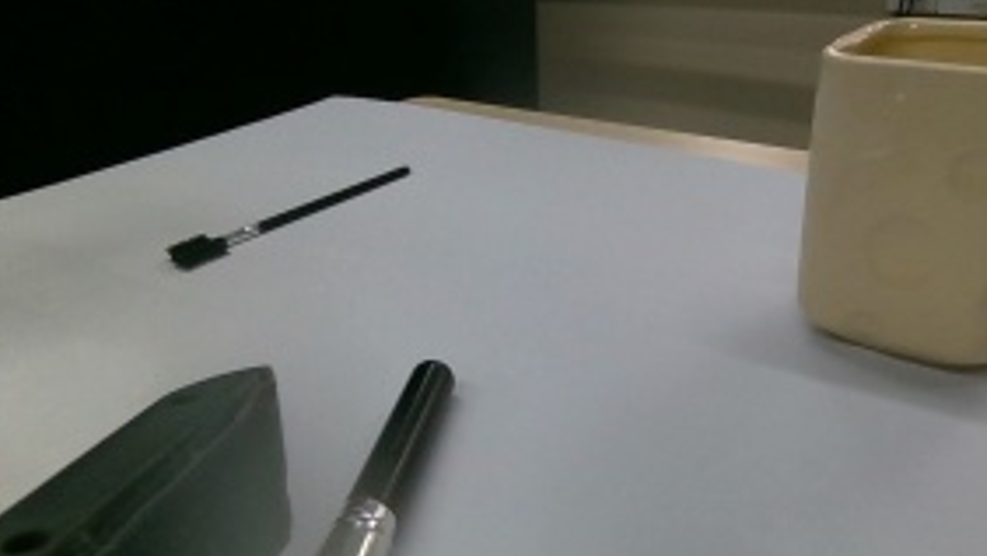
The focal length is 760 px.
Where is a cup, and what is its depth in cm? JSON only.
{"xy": [946, 124], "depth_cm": 23.7}
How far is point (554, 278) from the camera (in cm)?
36.3
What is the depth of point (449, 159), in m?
0.524
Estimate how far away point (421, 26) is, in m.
1.201
